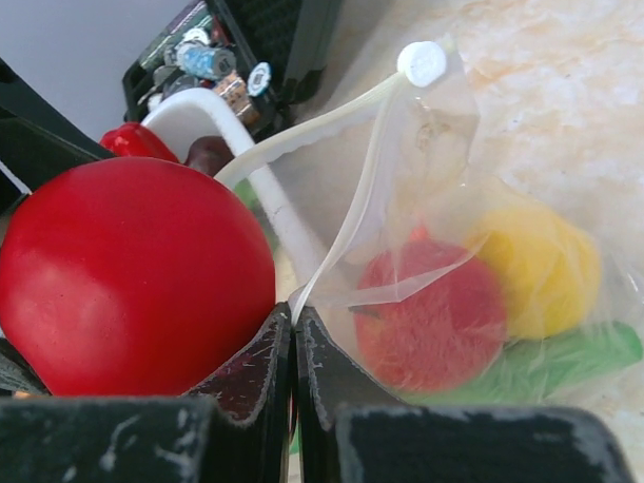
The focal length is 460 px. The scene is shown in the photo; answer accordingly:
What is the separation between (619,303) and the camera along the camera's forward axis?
321 millimetres

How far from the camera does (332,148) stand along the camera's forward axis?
0.510 metres

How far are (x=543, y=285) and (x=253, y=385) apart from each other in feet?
0.696

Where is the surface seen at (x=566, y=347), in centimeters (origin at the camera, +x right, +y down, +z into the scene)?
(15.8, 6.8, 29.7)

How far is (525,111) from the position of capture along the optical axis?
404 mm

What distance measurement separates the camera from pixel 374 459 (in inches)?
1.21

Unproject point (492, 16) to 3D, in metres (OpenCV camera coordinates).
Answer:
(0.168, -0.222, 0.455)

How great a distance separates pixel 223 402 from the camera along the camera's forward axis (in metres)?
0.073

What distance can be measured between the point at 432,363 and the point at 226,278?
0.426ft

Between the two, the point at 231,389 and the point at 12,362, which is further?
the point at 12,362

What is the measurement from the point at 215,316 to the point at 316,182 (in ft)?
1.302

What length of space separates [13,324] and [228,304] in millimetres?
54

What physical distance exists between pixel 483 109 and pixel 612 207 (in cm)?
14.5

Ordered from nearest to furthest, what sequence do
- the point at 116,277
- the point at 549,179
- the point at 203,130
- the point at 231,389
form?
1. the point at 231,389
2. the point at 116,277
3. the point at 549,179
4. the point at 203,130

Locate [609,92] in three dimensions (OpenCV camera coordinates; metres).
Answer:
(0.231, -0.120, 0.372)

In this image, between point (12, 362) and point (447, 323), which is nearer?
point (12, 362)

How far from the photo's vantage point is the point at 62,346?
4.17 inches

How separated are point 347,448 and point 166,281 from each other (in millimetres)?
89

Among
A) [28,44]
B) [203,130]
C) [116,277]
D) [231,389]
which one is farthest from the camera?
[28,44]

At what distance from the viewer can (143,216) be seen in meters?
0.116

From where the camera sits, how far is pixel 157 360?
0.109m

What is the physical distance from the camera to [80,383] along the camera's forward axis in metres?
0.107

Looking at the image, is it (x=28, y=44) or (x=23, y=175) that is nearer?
(x=23, y=175)
